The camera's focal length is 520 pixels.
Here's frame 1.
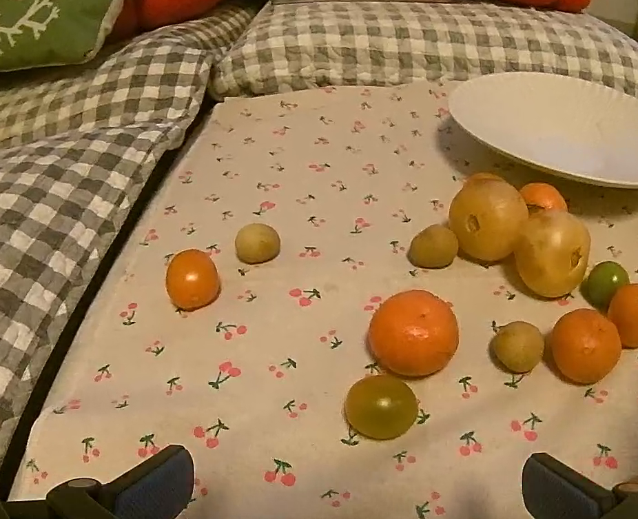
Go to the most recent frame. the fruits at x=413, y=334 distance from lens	23.2 centimeters
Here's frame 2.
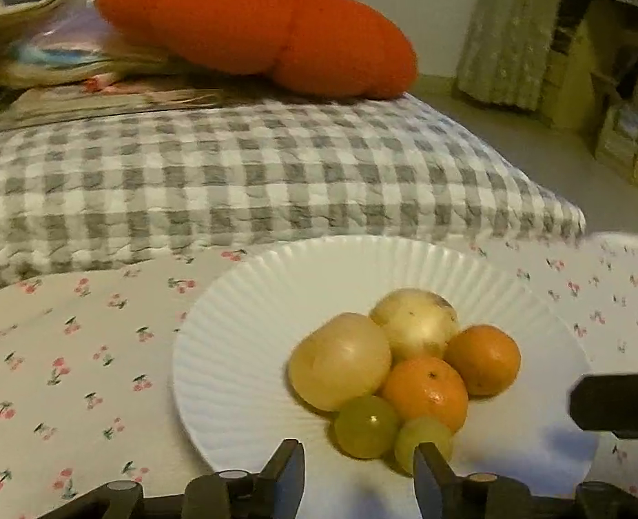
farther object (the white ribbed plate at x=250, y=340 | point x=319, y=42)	point x=319, y=42
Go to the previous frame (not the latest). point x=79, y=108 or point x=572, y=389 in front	point x=572, y=389
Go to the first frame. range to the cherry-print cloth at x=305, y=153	43.2 centimeters
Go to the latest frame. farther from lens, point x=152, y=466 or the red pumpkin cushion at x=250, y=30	the red pumpkin cushion at x=250, y=30
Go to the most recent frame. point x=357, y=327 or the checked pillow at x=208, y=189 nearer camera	point x=357, y=327
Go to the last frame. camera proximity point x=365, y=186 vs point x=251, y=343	point x=251, y=343
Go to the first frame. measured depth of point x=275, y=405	23.9 centimeters
